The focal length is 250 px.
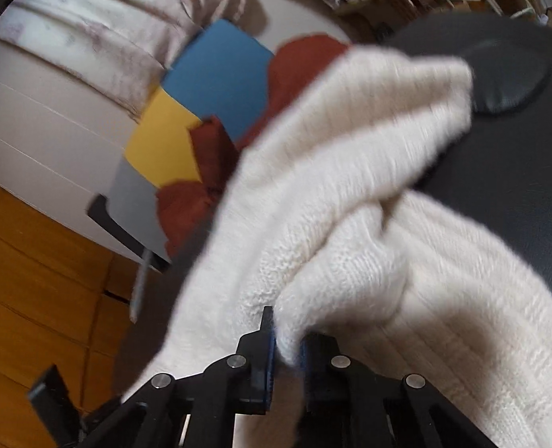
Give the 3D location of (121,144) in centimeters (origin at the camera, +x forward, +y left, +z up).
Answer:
(112.3, 86.0, 46.4)

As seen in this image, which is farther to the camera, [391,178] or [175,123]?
[175,123]

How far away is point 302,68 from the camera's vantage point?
447mm

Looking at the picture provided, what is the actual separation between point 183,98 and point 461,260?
1.020 m

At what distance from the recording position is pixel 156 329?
1.477 feet

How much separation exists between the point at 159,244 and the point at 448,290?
132.5cm

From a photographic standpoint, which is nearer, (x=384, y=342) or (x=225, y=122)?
(x=384, y=342)

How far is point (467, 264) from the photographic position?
9.1 centimetres

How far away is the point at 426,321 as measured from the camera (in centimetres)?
9.1

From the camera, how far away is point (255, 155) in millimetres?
203

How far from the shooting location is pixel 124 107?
936mm

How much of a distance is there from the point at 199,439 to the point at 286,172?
17.8 centimetres

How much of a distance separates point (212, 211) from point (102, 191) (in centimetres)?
126.1

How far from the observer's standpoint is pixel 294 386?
92 mm

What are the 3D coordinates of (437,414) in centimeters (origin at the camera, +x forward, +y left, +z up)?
(4.2, -4.6, -5.3)

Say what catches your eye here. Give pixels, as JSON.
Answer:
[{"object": "raised sweater", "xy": [346, 193]}]

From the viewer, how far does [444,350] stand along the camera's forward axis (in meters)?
0.079

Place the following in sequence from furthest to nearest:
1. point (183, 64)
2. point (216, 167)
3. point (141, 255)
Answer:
point (141, 255) → point (183, 64) → point (216, 167)
